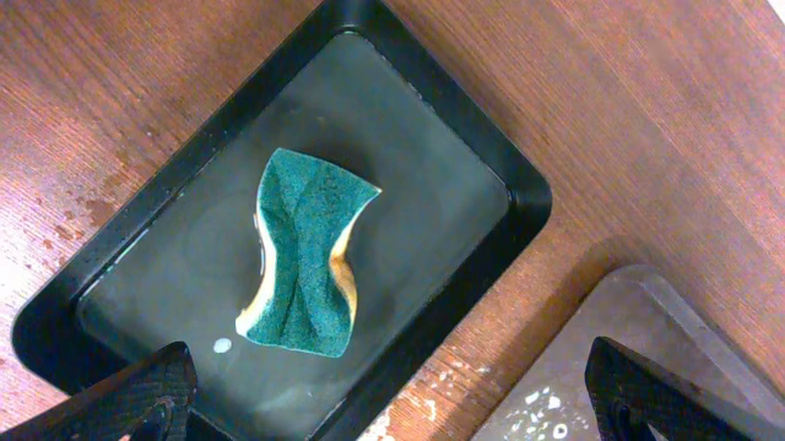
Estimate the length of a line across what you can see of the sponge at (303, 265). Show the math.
Physical span ≈ 11.3 cm
Edge pixels: (287, 348), (324, 162)
Span in the image = sqrt((324 - 287)^2 + (348 - 162)^2) = 190 px
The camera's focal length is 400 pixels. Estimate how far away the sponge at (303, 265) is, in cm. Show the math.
Depth = focal length * physical span / span in the image = 400 * 11.3 / 190 = 23.8 cm
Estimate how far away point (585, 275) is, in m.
0.314
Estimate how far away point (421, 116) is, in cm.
27.6
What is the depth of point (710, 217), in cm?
33.5
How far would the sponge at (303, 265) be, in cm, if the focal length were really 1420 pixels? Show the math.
Depth = focal length * physical span / span in the image = 1420 * 11.3 / 190 = 84.5 cm
